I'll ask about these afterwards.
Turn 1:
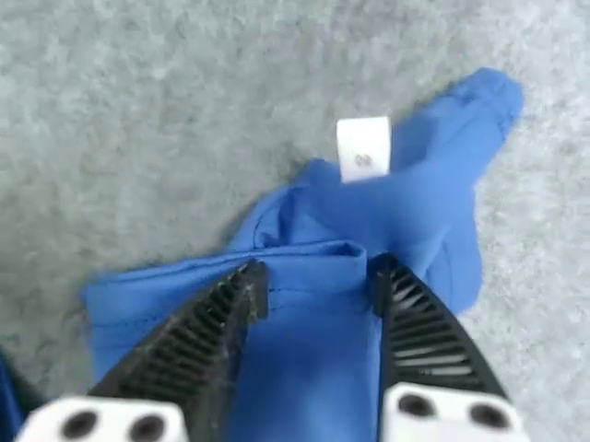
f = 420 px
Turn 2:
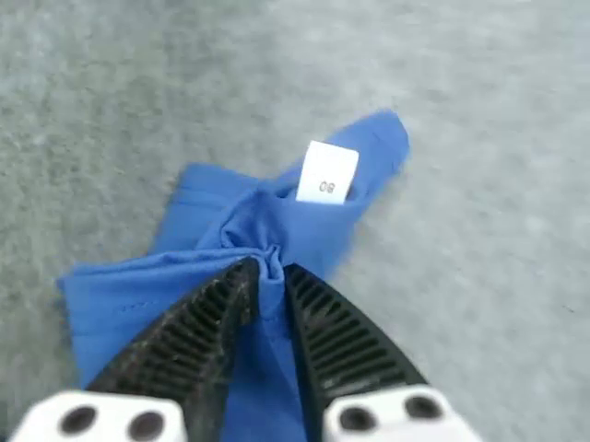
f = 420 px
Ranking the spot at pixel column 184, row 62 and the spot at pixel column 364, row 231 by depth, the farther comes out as the spot at pixel column 364, row 231.
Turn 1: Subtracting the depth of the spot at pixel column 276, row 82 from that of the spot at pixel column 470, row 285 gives 2.2 cm.
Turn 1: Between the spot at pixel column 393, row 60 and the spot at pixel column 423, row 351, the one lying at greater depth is the spot at pixel column 393, row 60.
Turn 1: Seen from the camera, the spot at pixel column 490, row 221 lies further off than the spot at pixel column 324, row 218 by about 2.2 cm.
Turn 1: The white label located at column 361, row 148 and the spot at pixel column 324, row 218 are 2.6 cm apart.
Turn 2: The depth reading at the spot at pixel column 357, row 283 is 21.6 cm.
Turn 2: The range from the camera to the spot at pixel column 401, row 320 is 22.8 cm.
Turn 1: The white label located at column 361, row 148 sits 13.6 cm from the camera.
